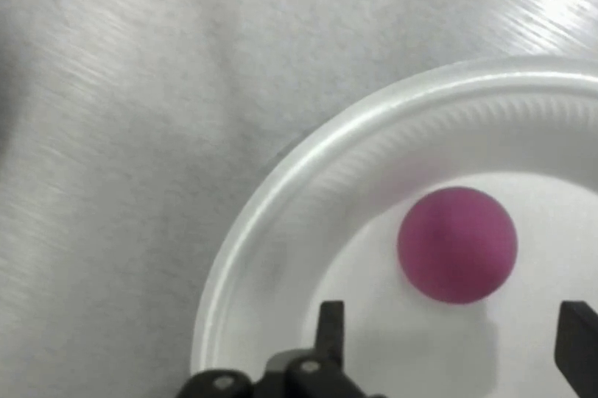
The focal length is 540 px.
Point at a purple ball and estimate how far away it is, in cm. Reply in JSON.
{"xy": [458, 245], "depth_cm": 19.1}
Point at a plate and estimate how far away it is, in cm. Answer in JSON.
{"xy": [537, 76], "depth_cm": 16.9}
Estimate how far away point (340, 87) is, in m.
0.193
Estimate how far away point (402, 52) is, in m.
0.190
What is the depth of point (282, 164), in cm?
17.3
